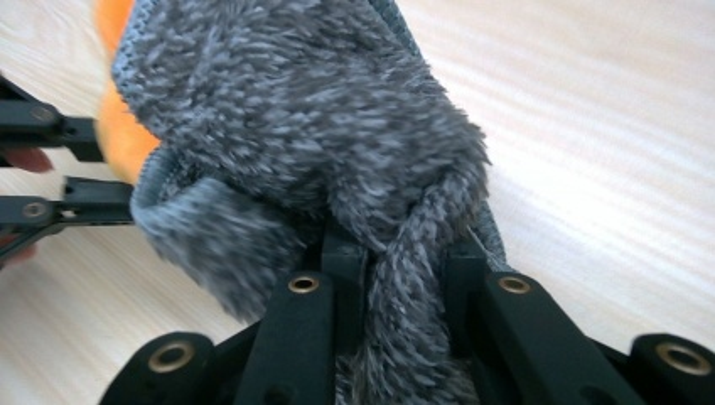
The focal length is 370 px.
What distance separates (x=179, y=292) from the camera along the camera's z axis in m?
0.206

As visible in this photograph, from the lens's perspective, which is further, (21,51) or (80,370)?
(21,51)

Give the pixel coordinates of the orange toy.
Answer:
[118,127]

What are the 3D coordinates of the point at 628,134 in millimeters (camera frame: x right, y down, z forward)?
(156, -39, 209)

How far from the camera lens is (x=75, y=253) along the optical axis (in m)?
0.222

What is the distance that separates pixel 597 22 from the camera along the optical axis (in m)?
0.239

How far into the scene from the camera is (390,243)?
81 mm

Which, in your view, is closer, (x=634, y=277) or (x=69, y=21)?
(x=634, y=277)

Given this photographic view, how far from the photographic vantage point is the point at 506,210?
201 mm

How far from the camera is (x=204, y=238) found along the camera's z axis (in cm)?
8.5

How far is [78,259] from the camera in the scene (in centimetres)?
22.1

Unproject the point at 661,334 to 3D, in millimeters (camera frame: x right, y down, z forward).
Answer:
(50, 22, 60)

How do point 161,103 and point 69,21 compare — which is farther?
point 69,21

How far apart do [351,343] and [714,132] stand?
24.6 cm

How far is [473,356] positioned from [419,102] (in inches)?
2.16

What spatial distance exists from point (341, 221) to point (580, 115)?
198 mm

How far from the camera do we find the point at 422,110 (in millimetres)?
80
